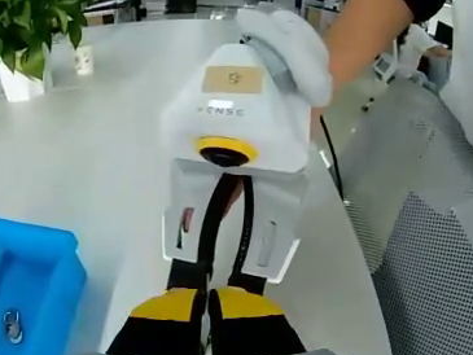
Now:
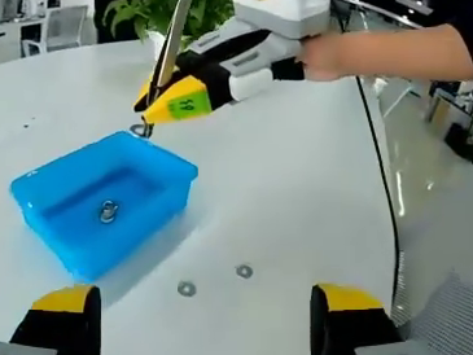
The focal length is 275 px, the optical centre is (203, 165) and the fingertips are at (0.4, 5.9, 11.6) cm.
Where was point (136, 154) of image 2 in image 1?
[8, 237]
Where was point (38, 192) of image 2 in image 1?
out of view
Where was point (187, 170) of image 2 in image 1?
[64, 240]
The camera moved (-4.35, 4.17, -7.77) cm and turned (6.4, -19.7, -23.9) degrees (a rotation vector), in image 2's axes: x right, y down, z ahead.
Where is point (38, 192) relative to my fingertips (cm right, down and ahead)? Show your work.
Match in image 1: out of view, so can't triangulate
Depth by eye ≈ 25.0 cm
Right of the camera ≈ -17.4 cm
Down from the camera ≈ 2.8 cm
Offset = (right, down, depth) − fingertips = (-17.4, 2.8, 25.0) − (0.4, 5.9, 11.6) = (-17.8, -3.1, 13.4) cm
Between the fingers? no
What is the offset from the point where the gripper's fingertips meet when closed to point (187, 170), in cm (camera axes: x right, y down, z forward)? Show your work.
Match in image 1: (64, 240)
Lens distortion: large, but it mostly cancels out here
Without the rotation = (64, 240) rotated by (-6.4, 19.7, 23.9) degrees = (142, 223)
Shift in y = 223 − 170 = 53 px
Pixels from centre = 223 − 165 = 58 px
Depth = (focal length × move down − pixels from centre × move ahead) / shift = (275 × 4.17 − 58 × (-7.77)) / 53 = (1146.75 − (-450.66)) / 53 = 1597.41 / 53 = 30.1 cm
Right of the camera = (x − centre x) × depth / focal length = (187 − 203) × 30.1 / 275 = -1.8 cm
Down from the camera = (y − centre y) × depth / focal length = (170 − 165) × 30.1 / 275 = 0.5 cm
Offset = (right, down, depth) − fingertips = (-1.8, 0.5, 30.1) − (0.4, 5.9, 11.6) = (-2.2, -5.4, 18.5) cm
Between the fingers? no
